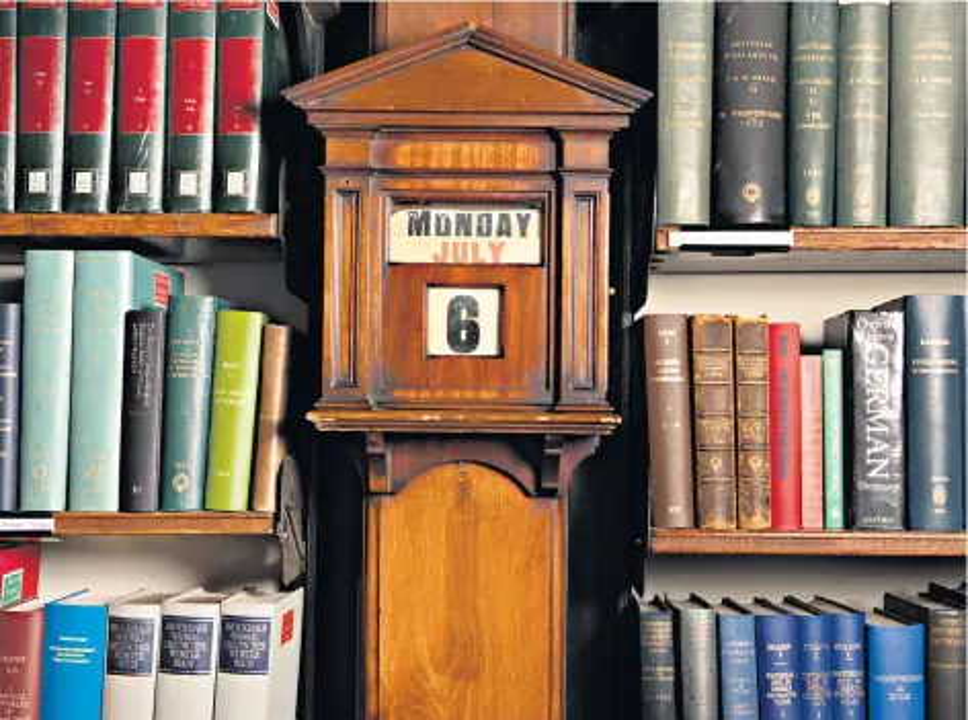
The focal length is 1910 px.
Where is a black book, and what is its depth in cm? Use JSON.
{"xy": [142, 411], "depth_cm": 206.1}
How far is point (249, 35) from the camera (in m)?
2.069
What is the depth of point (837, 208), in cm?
206.0
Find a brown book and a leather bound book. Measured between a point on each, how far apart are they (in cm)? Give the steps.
Brown book: at (669, 421), depth ≈ 205.4 cm
Leather bound book: at (751, 423), depth ≈ 205.6 cm
Difference in the image plane ≈ 8.9 cm
Depth difference = 205.6 - 205.4 = 0.2 cm
Distance = sqrt(difference in the image plane^2 + depth difference^2) = sqrt(8.9^2 + 0.2^2) = 8.9 cm
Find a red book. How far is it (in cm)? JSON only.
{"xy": [784, 425], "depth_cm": 207.3}
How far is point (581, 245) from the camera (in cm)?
199.4
